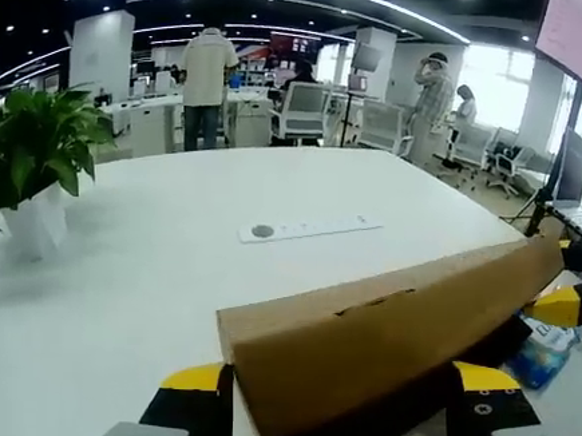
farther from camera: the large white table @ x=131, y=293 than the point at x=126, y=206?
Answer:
nope
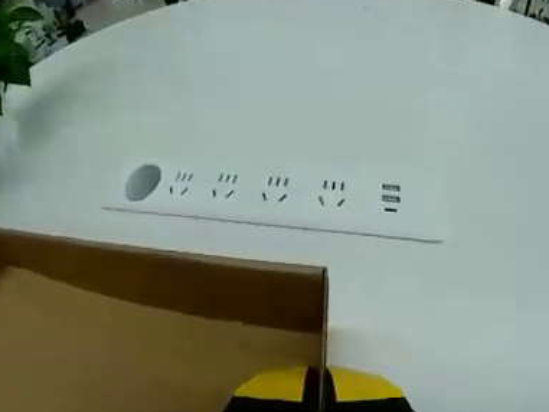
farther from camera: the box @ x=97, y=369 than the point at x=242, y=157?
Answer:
nope
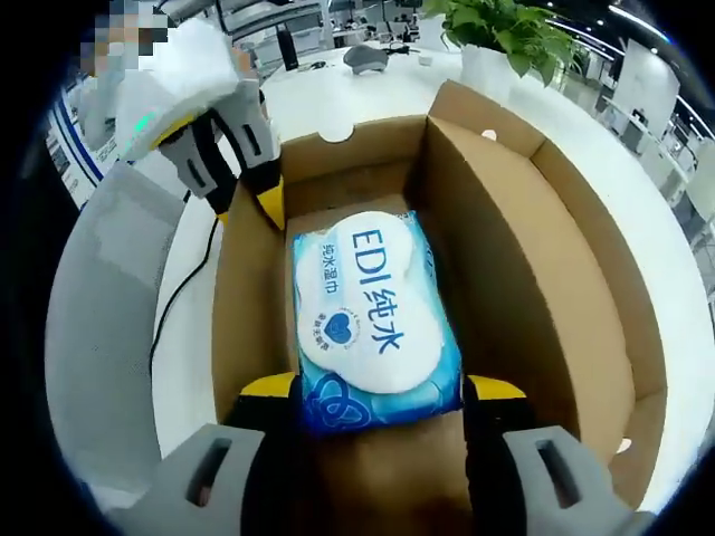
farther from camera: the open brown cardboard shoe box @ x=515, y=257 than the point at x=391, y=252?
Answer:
nope
